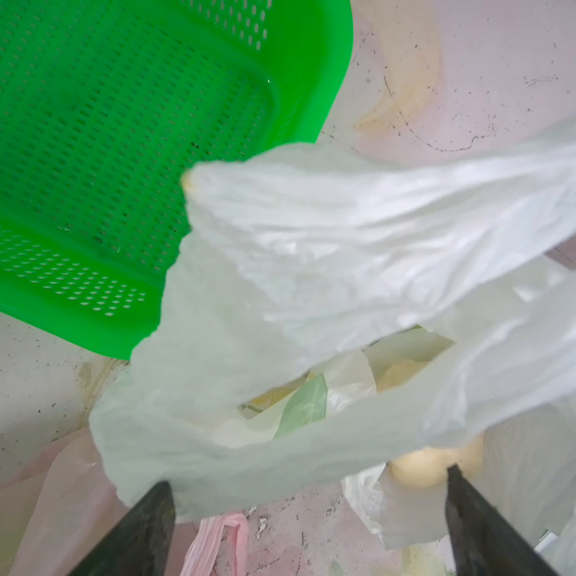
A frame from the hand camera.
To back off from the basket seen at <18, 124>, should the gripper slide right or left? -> Right.
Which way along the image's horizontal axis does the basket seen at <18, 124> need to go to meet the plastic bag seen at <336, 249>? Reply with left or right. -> Right.
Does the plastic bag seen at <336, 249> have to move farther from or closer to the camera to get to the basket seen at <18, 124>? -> Farther.
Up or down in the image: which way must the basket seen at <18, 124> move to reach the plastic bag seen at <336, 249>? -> Down.
